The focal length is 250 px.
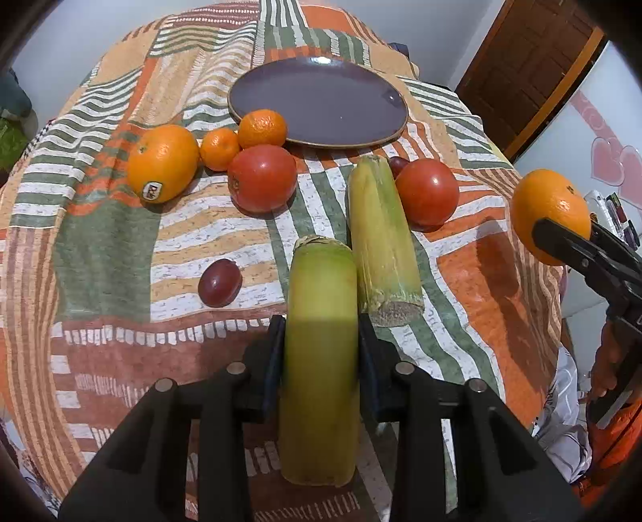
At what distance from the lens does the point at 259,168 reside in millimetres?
138

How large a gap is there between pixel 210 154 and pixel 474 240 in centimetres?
21.5

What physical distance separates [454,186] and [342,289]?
4.49 inches

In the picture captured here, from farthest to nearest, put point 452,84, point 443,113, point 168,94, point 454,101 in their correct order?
point 452,84
point 454,101
point 443,113
point 168,94

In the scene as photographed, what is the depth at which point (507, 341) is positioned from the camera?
13.0cm

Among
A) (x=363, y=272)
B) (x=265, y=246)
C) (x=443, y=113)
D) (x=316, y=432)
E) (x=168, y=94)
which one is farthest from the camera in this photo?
(x=443, y=113)

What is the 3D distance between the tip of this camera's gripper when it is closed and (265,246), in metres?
0.058

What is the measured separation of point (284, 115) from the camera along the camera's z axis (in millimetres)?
204

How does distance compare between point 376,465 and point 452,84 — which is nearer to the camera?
point 376,465

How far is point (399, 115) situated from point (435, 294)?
19.3 centimetres

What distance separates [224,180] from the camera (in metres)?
0.171

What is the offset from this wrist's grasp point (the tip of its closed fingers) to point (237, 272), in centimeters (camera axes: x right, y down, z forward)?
(-4.6, -2.7, 0.0)

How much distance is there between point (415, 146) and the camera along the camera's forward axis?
22.0 cm

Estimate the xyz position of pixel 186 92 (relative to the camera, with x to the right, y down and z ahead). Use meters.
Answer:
(-0.169, -0.207, 0.220)

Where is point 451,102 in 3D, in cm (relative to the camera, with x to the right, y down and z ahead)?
(22.0, -26.5, 31.6)

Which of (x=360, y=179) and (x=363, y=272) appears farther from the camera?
(x=360, y=179)

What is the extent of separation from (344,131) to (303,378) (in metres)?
0.208

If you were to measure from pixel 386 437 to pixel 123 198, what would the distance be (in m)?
0.246

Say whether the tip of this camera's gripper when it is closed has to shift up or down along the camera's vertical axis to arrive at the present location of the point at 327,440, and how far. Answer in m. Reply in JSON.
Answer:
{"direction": "down", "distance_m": 0.035}

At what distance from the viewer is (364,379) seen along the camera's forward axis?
84mm

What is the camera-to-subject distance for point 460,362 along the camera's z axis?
0.385 ft

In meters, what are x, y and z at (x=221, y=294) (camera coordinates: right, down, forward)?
(-0.053, 0.018, 0.120)

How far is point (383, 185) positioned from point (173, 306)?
14.7 cm

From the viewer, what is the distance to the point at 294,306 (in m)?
0.104

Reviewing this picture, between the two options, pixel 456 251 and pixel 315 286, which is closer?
pixel 315 286

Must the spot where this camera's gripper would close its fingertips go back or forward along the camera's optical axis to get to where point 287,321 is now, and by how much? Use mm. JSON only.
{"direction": "back", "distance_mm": 26}

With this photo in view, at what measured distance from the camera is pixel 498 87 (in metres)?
1.189
